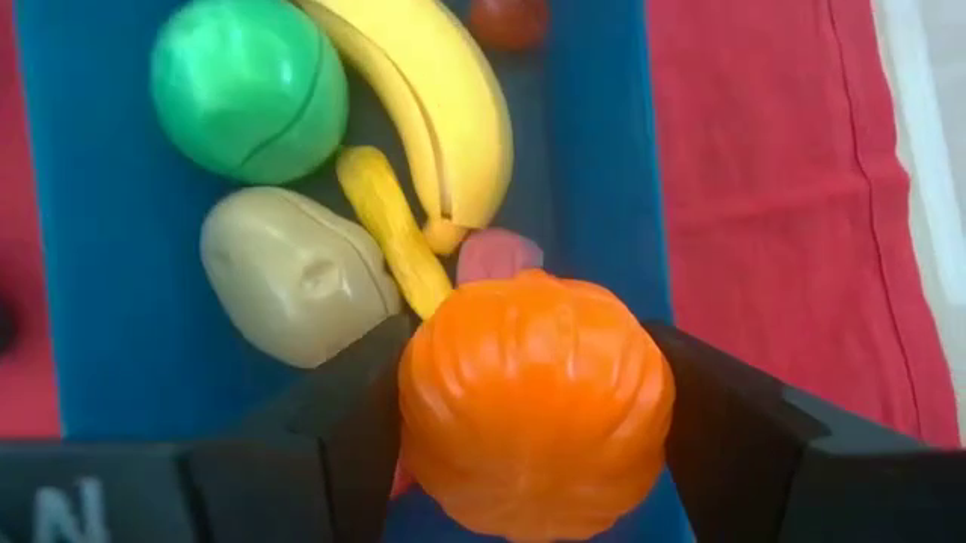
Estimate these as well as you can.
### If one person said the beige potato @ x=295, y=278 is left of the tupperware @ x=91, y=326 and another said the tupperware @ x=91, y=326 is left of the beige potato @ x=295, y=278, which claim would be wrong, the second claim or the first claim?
the first claim

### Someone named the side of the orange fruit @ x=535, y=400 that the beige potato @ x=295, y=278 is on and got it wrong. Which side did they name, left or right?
right

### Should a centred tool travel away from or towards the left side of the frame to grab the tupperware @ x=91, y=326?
towards

